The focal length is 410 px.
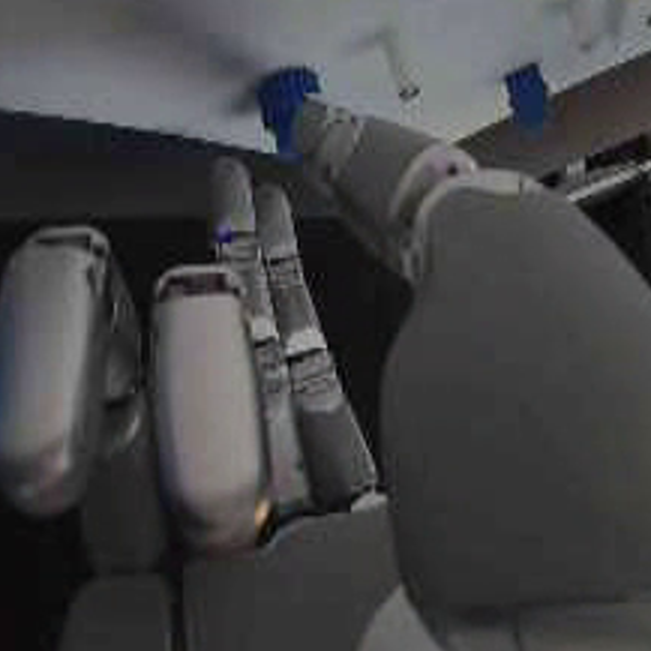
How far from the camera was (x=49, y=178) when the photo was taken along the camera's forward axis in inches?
5.81

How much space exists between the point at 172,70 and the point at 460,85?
0.130 m

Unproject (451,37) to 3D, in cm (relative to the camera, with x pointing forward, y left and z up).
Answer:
(12.8, -4.5, 8.5)

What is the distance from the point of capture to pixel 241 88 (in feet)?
0.411

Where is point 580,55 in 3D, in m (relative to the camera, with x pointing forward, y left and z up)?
(0.159, -0.128, 0.110)

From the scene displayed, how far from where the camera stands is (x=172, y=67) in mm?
103

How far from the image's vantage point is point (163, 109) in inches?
4.77

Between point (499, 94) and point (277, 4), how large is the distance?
14.8cm

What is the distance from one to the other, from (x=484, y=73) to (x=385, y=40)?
0.225 ft

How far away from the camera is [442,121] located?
0.207 m

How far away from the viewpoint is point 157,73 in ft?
0.338

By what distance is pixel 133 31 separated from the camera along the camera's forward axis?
0.278ft

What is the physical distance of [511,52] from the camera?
0.481 feet

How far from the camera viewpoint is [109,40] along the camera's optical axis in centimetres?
8.4

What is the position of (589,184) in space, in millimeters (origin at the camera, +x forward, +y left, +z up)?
(1238, -965, 405)
